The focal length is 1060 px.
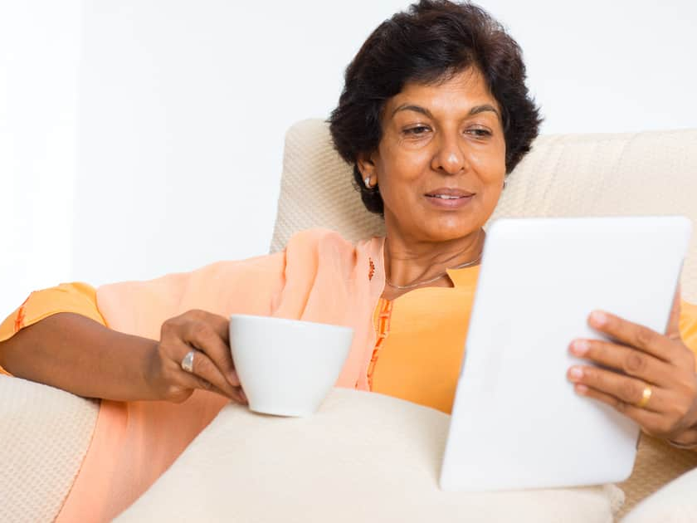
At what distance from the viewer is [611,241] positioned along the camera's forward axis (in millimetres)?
827

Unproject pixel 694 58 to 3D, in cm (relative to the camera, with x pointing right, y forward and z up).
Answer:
(95, 289, 55)

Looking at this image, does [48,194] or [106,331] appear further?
[48,194]

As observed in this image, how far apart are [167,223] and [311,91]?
1.87 feet

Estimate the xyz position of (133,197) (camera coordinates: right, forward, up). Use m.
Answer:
(-0.63, 3.12, 0.19)

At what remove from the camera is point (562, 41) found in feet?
9.60

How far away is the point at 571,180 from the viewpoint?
1540 mm

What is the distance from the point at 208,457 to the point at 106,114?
2326 mm

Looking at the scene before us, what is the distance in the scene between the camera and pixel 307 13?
305 centimetres

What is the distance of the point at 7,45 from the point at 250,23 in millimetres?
679

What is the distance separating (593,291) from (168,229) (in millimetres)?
2381

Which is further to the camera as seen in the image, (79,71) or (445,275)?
(79,71)

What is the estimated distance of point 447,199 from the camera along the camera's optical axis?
1.47 meters

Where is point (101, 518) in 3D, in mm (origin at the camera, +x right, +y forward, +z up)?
(-292, 1268, -304)

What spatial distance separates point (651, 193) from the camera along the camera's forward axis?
1.43m

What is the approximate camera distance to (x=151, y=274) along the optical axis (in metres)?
3.13

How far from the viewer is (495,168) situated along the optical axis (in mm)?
1475

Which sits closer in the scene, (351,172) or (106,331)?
(106,331)

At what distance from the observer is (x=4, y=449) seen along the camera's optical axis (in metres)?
1.14

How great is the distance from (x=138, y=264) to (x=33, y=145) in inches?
18.4

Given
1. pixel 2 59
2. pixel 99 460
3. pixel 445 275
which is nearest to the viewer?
pixel 99 460

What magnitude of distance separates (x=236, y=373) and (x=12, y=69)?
2058mm

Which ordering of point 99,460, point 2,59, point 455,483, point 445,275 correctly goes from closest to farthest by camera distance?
point 455,483 → point 99,460 → point 445,275 → point 2,59
